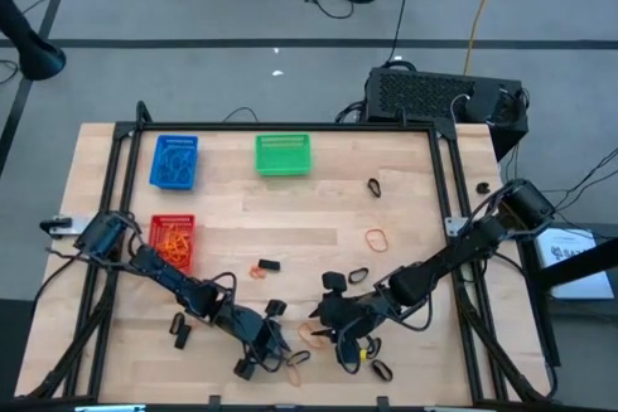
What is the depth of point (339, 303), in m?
0.800
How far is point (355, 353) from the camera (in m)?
0.804
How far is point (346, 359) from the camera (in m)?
0.783
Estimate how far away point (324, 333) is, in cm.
85.0
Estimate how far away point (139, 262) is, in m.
0.686
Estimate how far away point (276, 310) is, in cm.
89.5
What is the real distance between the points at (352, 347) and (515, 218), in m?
0.390
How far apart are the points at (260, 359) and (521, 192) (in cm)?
60.6
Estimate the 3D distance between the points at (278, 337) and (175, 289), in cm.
23.7
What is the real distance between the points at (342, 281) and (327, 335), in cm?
11.8
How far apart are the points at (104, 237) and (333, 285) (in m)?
0.466
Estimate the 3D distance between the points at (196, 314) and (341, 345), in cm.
29.7
